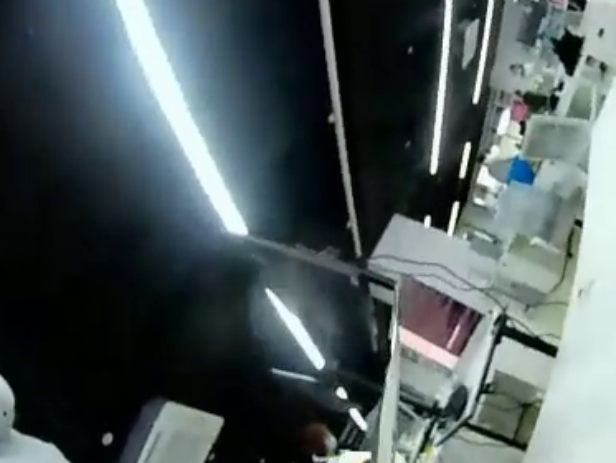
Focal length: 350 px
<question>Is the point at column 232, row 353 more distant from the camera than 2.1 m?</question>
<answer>Yes.</answer>
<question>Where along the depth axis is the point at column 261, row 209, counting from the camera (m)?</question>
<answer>2.99</answer>
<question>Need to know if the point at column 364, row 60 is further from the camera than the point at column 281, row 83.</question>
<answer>Yes.</answer>
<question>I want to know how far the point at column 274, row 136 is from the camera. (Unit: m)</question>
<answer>2.79</answer>
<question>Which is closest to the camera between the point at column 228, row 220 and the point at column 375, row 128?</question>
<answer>point at column 228, row 220</answer>
